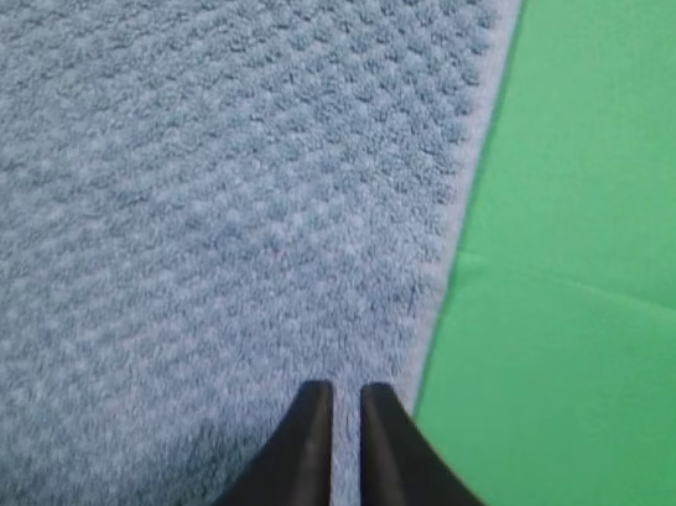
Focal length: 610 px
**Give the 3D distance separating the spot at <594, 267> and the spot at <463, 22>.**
8.9 centimeters

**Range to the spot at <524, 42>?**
19.4 centimeters

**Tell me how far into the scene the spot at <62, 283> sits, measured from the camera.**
19.3 centimeters

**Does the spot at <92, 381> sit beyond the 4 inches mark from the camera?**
yes

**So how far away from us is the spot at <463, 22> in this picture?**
19.3 centimeters

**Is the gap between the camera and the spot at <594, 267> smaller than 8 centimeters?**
no

